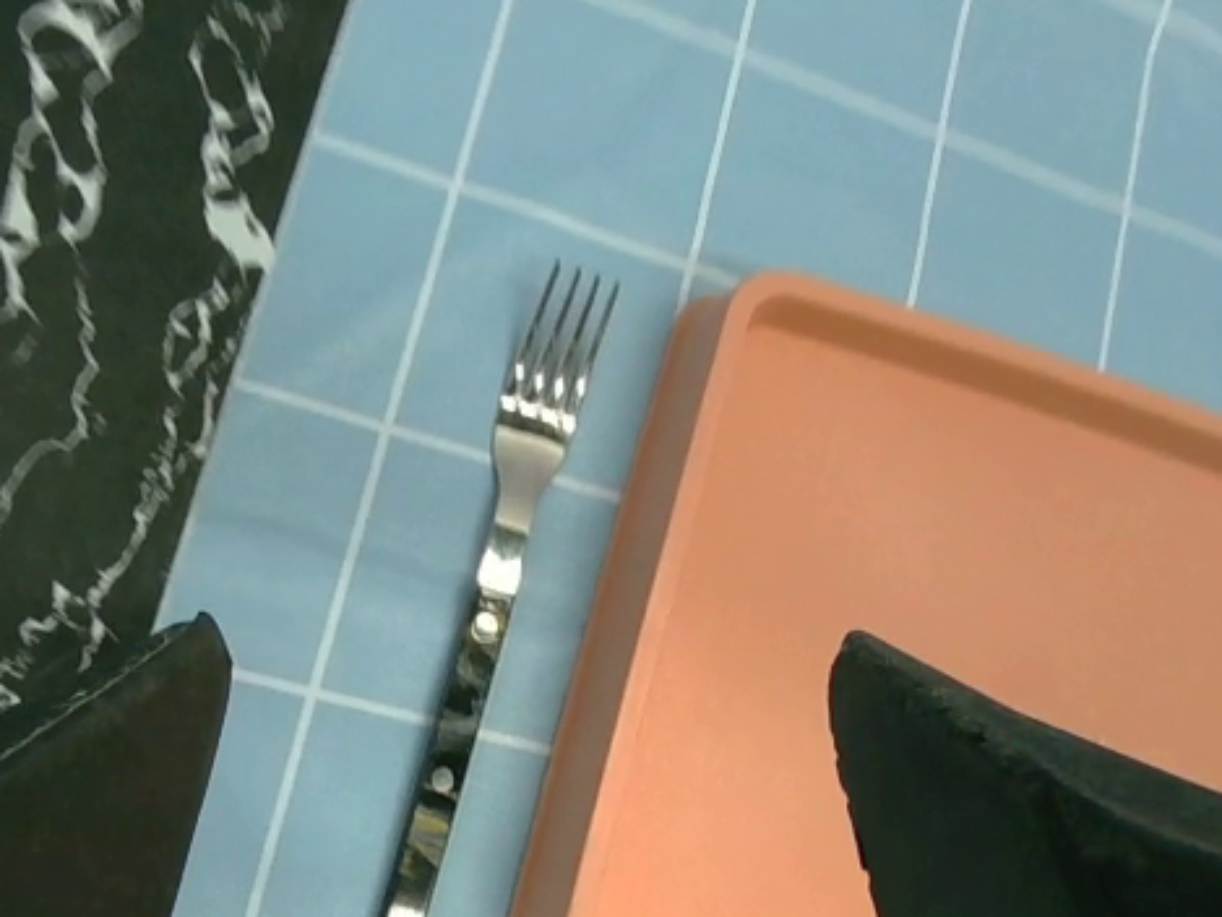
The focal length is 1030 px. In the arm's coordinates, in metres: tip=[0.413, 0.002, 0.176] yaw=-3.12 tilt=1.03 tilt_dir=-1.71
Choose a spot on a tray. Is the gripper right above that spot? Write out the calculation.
Tray: pixel (1145, 571)
Going straight down, the gripper lands at: (395, 662)
Gap right in the picture ≈ 0.254 m
Gap up in the picture ≈ 0.032 m
Picture right, in the arm's axes = (cos(yaw), sin(yaw)) = (cos(-3.12), sin(-3.12)) = (-1.000, -0.022)
Picture up, in the arm's axes = (-sin(yaw), cos(yaw)) = (0.022, -1.000)
Move = gap right × picture right + gap up × picture up = 0.254 × (-1.000, -0.022) + 0.032 × (0.022, -1.000) = (-0.253, -0.038) m
Goal = tip + move = (0.413, 0.002) + (-0.253, -0.038) = (0.160, -0.036) m
Distance to move = √((-0.253)² + (-0.038)²) = 0.256 m
Lined up (within 0.02 m)? 0.256 ≥ 0.02, so no
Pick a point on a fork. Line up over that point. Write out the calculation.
Fork: pixel (543, 389)
Going straight down, the gripper lands at: (395, 662)
Gap right in the picture ≈ 0.043 m
Gap up in the picture ≈ 0.084 m
Picture right, in the arm's axes = (cos(yaw), sin(yaw)) = (cos(-3.12), sin(-3.12)) = (-1.000, -0.022)
Picture up, in the arm's axes = (-sin(yaw), cos(yaw)) = (0.022, -1.000)
Move = gap right × picture right + gap up × picture up = 0.043 × (-1.000, -0.022) + 0.084 × (0.022, -1.000) = (-0.041, -0.085) m
Goal = tip + move = (0.413, 0.002) + (-0.041, -0.085) = (0.372, -0.083) m
Distance to move = √((-0.041)² + (-0.085)²) = 0.094 m
Lined up to begin with (within 0.02 m)? 0.094 ≥ 0.02, so no
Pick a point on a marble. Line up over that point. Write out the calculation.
Marble: pixel (16, 113)
Going straight down, the gripper lands at: (395, 662)
Gap right in the picture ≈ -0.114 m
Gap up in the picture ≈ 0.157 m
Picture right, in the arm's axes = (cos(yaw), sin(yaw)) = (cos(-3.12), sin(-3.12)) = (-1.000, -0.022)
Picture up, in the arm's axes = (-sin(yaw), cos(yaw)) = (0.022, -1.000)
Move = gap right × picture right + gap up × picture up = -0.114 × (-1.000, -0.022) + 0.157 × (0.022, -1.000) = (0.117, -0.154) m
Goal = tip + move = (0.413, 0.002) + (0.117, -0.154) = (0.530, -0.152) m
Distance to move = √(0.117² + (-0.154)²) = 0.193 m
Lined up to begin with (within 0.02 m)? 0.193 ≥ 0.02, so no
